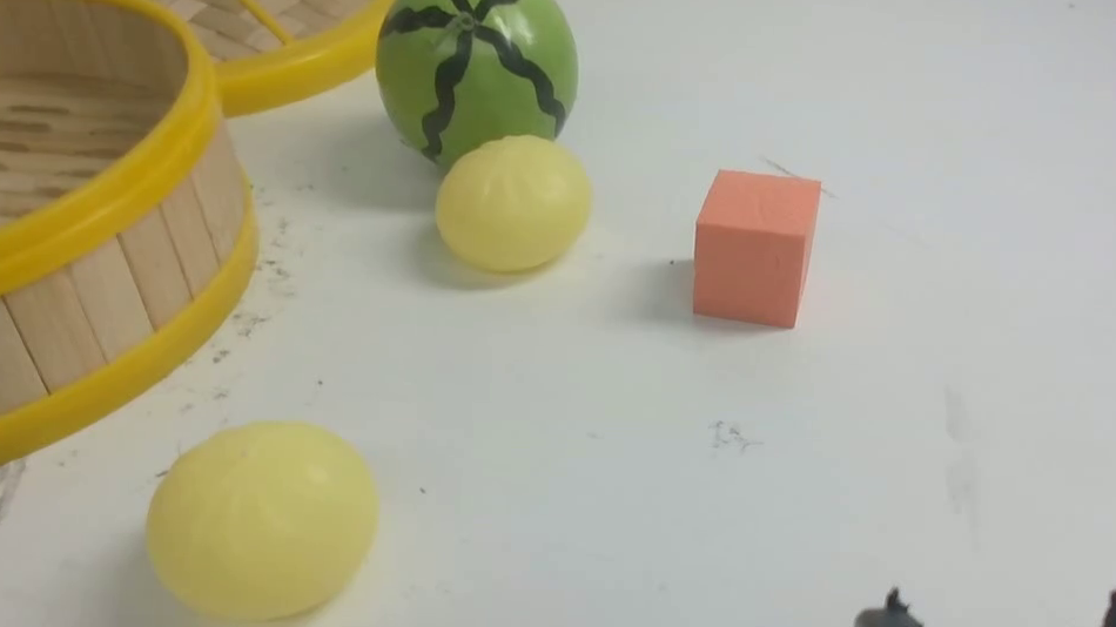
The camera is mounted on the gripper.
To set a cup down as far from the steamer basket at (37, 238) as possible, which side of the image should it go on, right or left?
right

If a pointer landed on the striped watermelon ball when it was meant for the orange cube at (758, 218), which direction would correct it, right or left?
right

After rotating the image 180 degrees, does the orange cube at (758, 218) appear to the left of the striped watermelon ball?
yes

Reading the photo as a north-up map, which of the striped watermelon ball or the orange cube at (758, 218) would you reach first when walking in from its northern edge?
the striped watermelon ball

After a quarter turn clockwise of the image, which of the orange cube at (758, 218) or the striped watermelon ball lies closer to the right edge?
the striped watermelon ball

